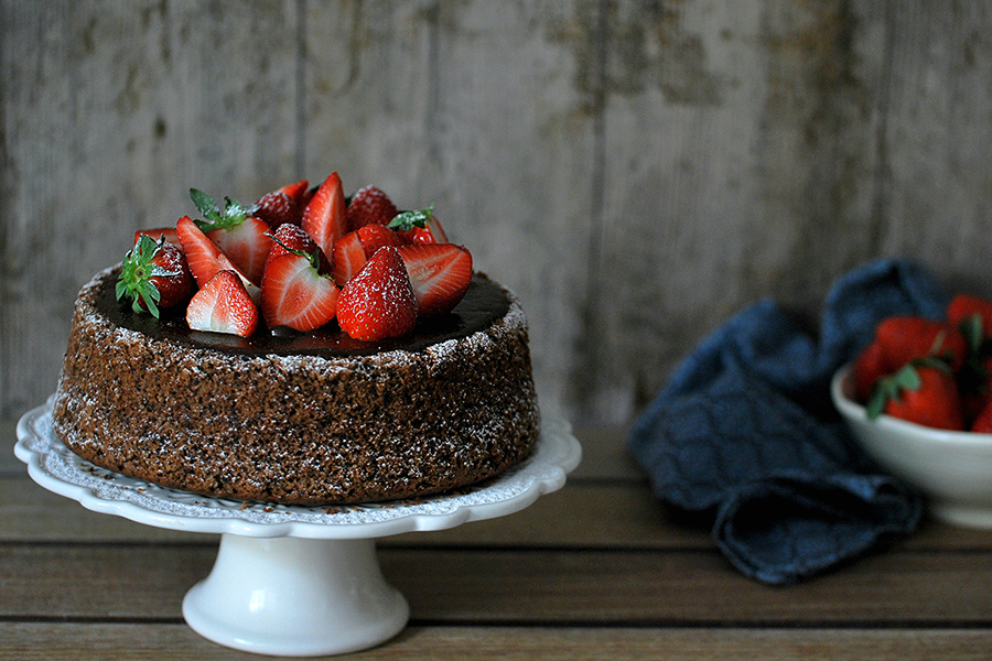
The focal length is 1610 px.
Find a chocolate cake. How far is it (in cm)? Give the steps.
Position in the image: (298, 403)
Endpoints: (56, 400), (536, 407)
Apparent span = sqrt((536 - 56)^2 + (407 - 400)^2) = 480 px
Real span ≈ 19.7 cm
Depth = focal length * real span / apparent span = 1610 * 19.7 / 480 = 66.1 cm
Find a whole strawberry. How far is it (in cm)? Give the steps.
Position in the image: (378, 299)
Endpoints: (363, 339), (396, 249)
Apparent span = sqrt((396 - 363)^2 + (339 - 249)^2) = 96 px
Real span ≈ 4.0 cm
Depth = focal length * real span / apparent span = 1610 * 4.0 / 96 = 67.1 cm
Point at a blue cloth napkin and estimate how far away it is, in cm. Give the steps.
Position in the image: (783, 432)
Endpoints: (728, 557), (866, 264)
Apparent span = sqrt((866 - 728)^2 + (557 - 264)^2) = 324 px
Real span ≈ 18.2 cm
Depth = focal length * real span / apparent span = 1610 * 18.2 / 324 = 90.4 cm
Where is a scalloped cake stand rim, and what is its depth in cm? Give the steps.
Position in the image: (288, 517)
Endpoints: (32, 477), (561, 486)
Apparent span = sqrt((561 - 32)^2 + (486 - 477)^2) = 529 px
Real span ≈ 21.5 cm
Depth = focal length * real span / apparent span = 1610 * 21.5 / 529 = 65.4 cm
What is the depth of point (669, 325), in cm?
103.2
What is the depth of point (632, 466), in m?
0.96
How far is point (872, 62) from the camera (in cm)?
97.7
